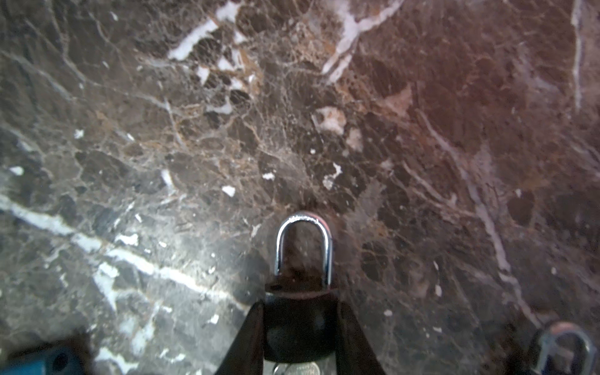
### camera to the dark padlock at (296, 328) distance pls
roughly 8.1 centimetres

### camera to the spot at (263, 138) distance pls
roughly 10.1 centimetres

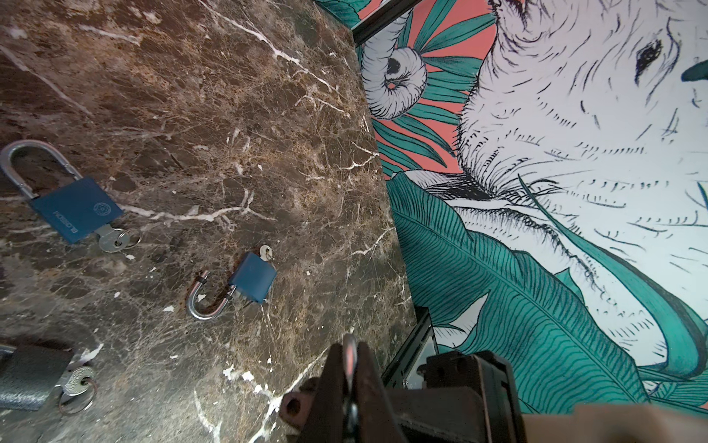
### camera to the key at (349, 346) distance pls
roughly 8.6 centimetres

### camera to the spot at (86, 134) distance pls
roughly 20.6 centimetres

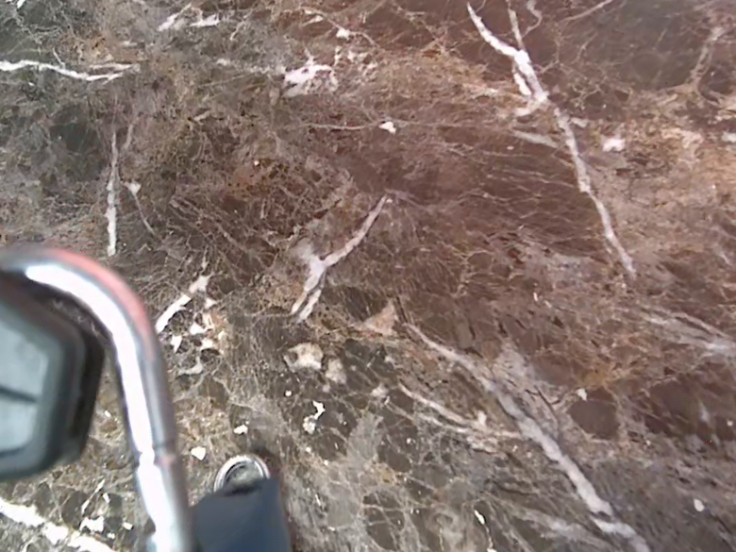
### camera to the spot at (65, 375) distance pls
roughly 6.3 centimetres

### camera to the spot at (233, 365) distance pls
roughly 27.6 centimetres

